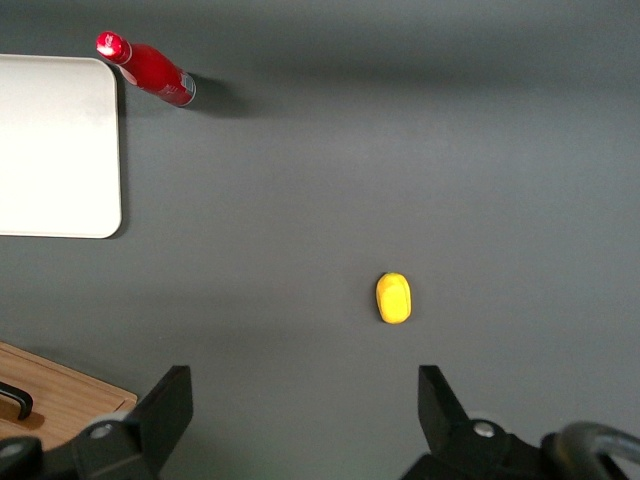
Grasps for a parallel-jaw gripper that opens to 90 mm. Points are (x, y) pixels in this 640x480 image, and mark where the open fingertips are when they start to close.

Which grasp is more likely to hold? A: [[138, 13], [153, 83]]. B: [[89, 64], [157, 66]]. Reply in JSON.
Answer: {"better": "B", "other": "slips"}

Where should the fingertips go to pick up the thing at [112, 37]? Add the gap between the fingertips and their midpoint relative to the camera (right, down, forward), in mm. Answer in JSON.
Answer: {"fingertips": [[120, 79], [142, 41]], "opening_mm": 48, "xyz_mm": [-215, -201, 425]}

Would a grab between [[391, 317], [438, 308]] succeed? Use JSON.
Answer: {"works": false, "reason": "finger_hits_object"}

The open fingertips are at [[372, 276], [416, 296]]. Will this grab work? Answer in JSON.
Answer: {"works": true}

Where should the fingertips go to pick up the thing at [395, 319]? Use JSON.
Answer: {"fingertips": [[369, 298], [413, 292]]}

